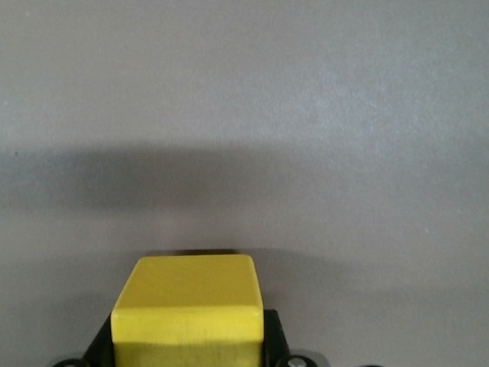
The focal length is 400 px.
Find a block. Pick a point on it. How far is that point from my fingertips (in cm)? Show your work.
Where the fingertips would meet: pixel (193, 329), depth ≈ 16.4 cm
Block: pixel (186, 317), depth ≈ 12.9 cm
Forward = object depth - fingertip depth = 12.9 - 16.4 = -3.5 cm
Right of the fingertips ≈ 0.0 cm
Down from the fingertips ≈ -1.7 cm
Total distance = sqrt(forward^2 + right^2 + down^2) = sqrt((-3.5)^2 + 0.0^2 + (-1.7)^2) = 3.9 cm
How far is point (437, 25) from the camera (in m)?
0.170
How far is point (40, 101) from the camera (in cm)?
18.6
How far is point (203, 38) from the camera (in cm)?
17.8
